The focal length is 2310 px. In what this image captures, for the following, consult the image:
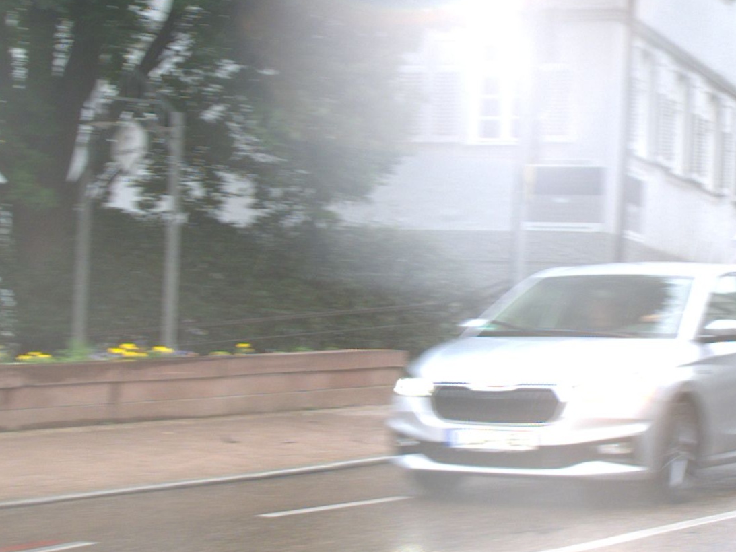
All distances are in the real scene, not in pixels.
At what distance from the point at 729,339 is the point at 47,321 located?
10114mm

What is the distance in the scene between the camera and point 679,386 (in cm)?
1351

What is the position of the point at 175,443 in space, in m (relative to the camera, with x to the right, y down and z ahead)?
(-1.39, 1.20, 16.60)

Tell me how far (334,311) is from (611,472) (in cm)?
1115

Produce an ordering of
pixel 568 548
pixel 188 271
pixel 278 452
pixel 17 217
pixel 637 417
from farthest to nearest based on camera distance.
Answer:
pixel 17 217 → pixel 188 271 → pixel 278 452 → pixel 637 417 → pixel 568 548

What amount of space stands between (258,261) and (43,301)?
235 centimetres

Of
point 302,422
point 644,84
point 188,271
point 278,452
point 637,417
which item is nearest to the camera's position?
point 637,417

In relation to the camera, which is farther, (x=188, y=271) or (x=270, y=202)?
(x=270, y=202)

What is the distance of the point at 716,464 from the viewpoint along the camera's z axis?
13.6 metres

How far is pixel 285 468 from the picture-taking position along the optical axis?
15.5 meters

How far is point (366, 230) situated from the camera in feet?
81.4

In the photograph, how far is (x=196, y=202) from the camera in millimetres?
25407

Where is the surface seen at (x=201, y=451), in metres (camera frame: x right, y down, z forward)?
(-1.18, 1.23, 16.28)

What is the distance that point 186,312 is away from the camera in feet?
67.8

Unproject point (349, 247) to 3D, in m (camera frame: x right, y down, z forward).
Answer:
(-0.20, -0.30, 24.34)

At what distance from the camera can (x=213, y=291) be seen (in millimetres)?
23593

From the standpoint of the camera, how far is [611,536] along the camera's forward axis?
13.4 m

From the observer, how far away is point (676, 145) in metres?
30.2

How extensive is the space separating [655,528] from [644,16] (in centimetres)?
1676

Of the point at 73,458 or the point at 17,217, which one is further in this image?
the point at 17,217

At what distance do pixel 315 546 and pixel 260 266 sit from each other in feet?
41.3

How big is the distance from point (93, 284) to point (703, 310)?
28.1 ft

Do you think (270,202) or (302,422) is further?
(270,202)
